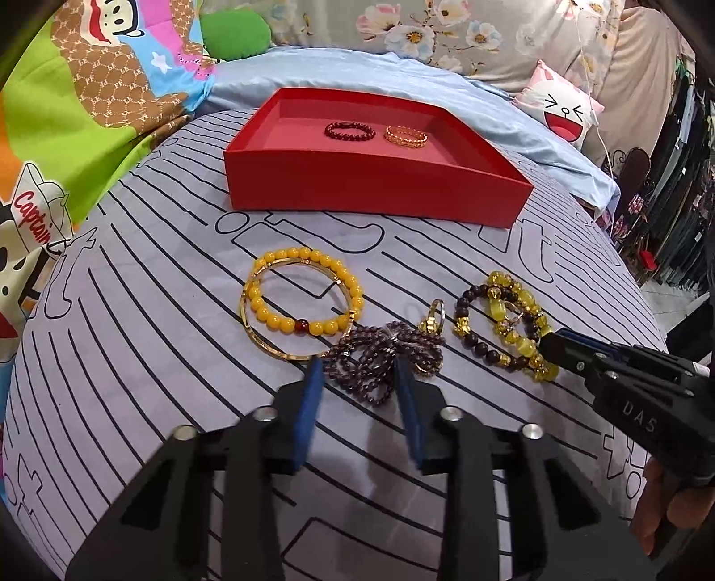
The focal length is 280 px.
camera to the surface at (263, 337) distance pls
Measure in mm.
about 133 millimetres

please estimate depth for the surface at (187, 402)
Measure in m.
about 0.104 metres

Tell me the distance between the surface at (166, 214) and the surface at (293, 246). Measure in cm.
about 11.8 centimetres

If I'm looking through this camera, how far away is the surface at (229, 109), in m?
about 0.410 metres

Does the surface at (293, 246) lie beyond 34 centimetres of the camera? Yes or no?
no

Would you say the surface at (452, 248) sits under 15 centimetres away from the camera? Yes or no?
no

